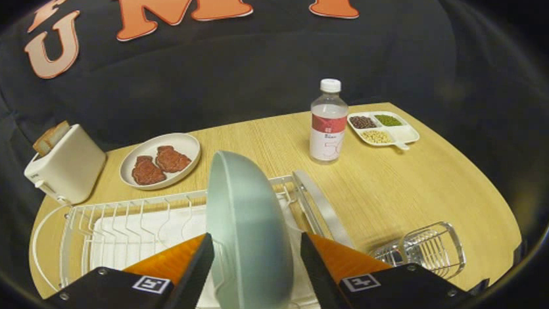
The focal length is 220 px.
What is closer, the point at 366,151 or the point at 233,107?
the point at 366,151

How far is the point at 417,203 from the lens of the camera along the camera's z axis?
317mm

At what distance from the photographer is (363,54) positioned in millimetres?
525

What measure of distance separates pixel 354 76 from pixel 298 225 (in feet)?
1.675

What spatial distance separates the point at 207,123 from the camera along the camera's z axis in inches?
24.05

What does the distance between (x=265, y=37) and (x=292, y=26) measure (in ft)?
0.257

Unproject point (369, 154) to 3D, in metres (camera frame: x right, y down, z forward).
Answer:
(0.196, -0.001, 0.416)

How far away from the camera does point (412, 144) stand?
0.430 metres

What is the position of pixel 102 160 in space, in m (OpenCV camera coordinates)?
(-0.463, 0.013, 0.447)

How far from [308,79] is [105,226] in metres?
0.635

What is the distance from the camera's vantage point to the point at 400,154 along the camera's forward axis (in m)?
0.412

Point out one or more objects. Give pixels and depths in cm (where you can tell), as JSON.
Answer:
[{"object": "white toaster", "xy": [66, 164], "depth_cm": 29.9}, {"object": "clear plastic bottle", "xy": [328, 123]}, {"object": "white wire dish rack", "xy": [132, 229]}, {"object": "white divided tray", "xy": [384, 129], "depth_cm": 45.2}, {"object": "small wire basket", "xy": [426, 247]}, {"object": "round white dish", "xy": [160, 160], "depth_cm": 42.6}]

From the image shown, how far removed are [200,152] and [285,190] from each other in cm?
20.4

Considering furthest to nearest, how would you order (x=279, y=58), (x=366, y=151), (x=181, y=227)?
(x=279, y=58), (x=366, y=151), (x=181, y=227)

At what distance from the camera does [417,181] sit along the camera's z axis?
1.167ft

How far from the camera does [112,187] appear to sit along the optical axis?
0.389 m

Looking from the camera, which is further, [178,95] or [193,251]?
[178,95]

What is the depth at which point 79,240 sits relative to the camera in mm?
266
